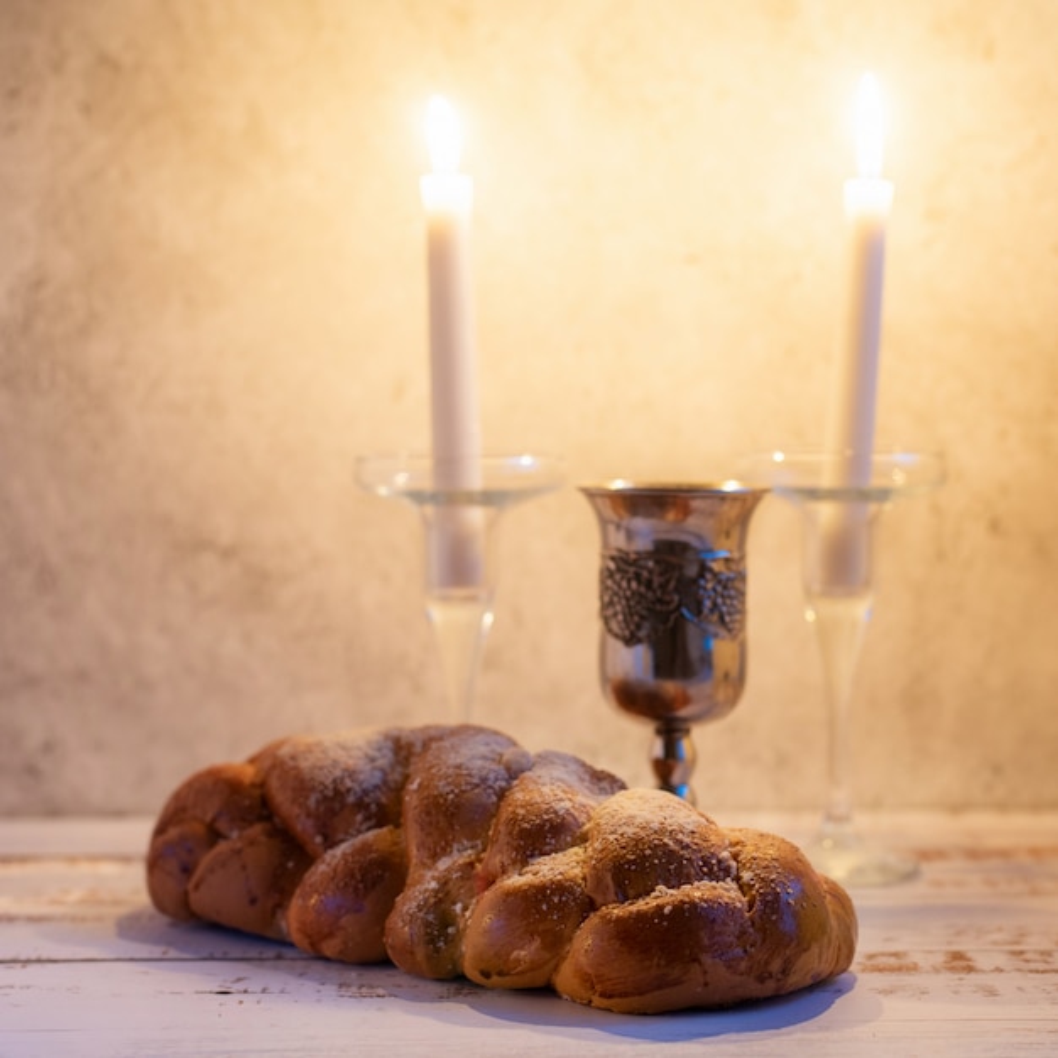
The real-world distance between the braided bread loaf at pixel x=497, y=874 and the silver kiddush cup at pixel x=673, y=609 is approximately 0.147 metres.
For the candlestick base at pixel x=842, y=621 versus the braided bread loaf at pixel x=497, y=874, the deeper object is the candlestick base.
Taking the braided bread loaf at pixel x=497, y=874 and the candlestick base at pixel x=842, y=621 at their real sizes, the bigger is the braided bread loaf.
